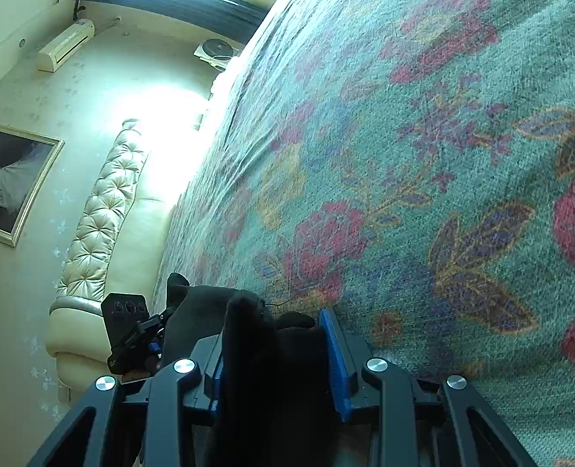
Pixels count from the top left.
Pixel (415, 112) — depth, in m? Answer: Close to 0.107 m.
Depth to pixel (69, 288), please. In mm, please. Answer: 1075 mm or so.
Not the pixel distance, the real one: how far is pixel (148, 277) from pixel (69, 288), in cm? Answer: About 49.7 cm apart.
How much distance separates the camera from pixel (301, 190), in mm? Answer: Close to 188 mm.
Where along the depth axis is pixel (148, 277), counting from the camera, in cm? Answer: About 124.6 cm.
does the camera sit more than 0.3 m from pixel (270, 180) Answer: No
